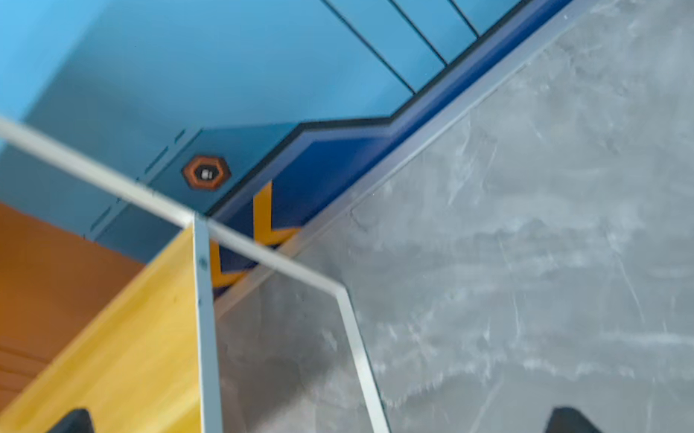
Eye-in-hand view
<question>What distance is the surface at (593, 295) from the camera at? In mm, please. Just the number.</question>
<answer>322</answer>
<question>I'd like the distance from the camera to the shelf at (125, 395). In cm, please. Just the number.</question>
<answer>30.9</answer>
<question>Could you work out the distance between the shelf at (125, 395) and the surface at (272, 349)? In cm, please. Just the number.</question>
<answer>18.6</answer>
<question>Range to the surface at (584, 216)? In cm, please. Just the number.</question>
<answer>34.1</answer>
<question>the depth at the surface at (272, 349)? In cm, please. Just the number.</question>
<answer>48.4</answer>
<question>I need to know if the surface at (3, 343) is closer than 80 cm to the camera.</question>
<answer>yes</answer>
